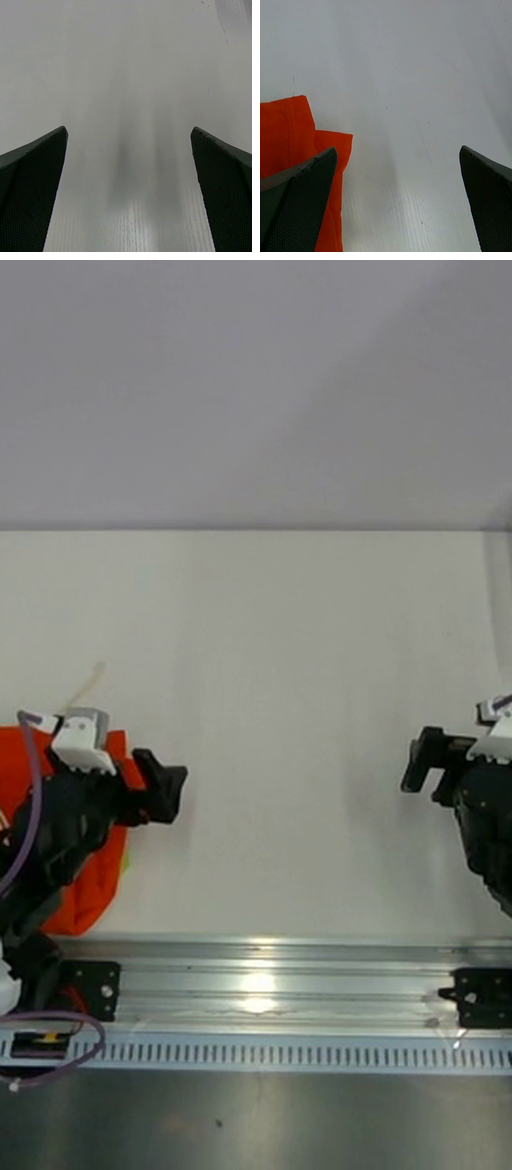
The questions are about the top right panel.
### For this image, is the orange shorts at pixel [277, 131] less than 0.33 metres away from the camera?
yes

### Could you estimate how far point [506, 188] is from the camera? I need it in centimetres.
Somewhere near 8.1 centimetres.

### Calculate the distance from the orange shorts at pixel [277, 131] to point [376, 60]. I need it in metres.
approx 0.193 metres

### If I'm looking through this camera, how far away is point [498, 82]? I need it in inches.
It's roughly 15.5 inches from the lens.

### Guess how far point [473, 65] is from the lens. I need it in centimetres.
It's roughly 39.3 centimetres from the lens.

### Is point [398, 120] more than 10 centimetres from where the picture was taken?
yes

